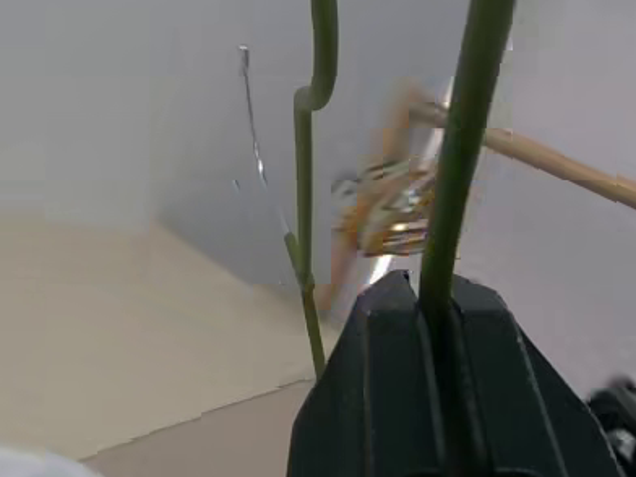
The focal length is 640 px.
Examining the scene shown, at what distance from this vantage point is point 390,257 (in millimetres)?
756

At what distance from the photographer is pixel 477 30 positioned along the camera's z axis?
6.5 cm

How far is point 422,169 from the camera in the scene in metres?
0.819

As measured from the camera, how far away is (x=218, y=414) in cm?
52.0

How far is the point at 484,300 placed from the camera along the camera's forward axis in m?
0.080

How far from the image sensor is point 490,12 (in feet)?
0.208

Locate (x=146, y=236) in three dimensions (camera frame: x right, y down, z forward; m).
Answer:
(-0.239, -0.002, 0.919)

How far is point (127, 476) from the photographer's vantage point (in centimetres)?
39.8

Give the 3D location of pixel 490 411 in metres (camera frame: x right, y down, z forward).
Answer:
(0.018, 0.018, 0.064)

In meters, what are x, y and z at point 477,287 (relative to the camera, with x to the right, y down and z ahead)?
(0.021, 0.007, 0.084)

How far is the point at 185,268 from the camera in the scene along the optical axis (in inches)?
33.69

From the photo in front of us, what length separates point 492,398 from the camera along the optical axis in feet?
0.214
